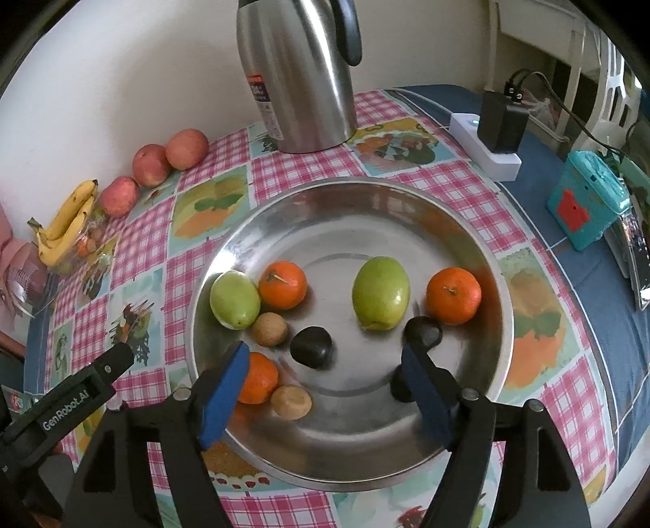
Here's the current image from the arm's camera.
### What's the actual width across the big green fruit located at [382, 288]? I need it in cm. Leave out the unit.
3.7

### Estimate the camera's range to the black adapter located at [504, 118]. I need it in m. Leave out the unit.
0.158

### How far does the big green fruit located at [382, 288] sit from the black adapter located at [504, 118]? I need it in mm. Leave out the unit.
218

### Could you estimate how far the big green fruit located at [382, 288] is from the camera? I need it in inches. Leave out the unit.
6.0

